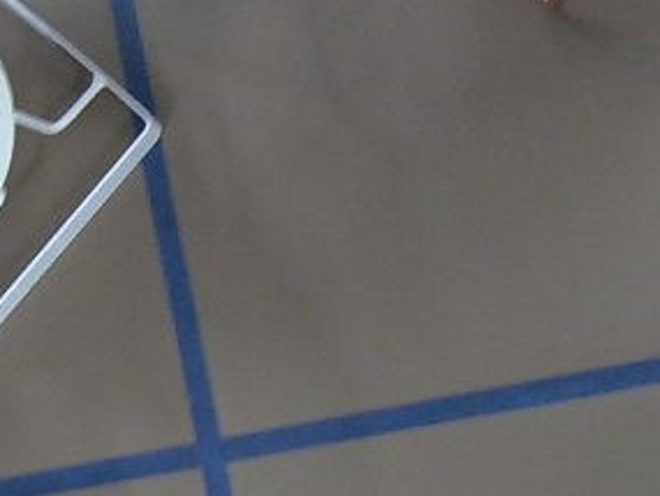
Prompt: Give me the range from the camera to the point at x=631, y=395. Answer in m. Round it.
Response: 0.39

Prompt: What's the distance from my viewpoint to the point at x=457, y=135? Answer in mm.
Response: 405

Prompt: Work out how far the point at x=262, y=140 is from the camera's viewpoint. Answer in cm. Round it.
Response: 41

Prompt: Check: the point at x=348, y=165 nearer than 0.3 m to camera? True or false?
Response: false

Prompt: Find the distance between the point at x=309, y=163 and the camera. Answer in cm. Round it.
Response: 41

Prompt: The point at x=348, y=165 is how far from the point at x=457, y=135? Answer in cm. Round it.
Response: 4

